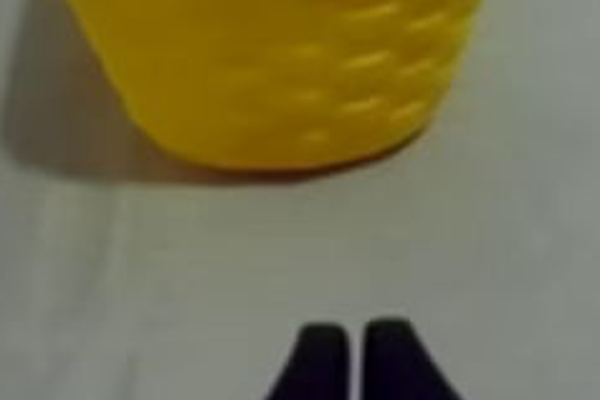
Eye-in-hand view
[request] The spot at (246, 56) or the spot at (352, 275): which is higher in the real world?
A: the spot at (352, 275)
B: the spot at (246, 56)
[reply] B: the spot at (246, 56)
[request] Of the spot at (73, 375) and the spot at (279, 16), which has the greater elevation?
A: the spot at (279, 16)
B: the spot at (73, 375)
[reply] A: the spot at (279, 16)
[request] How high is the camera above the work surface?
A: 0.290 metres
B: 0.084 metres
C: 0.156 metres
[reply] A: 0.290 metres
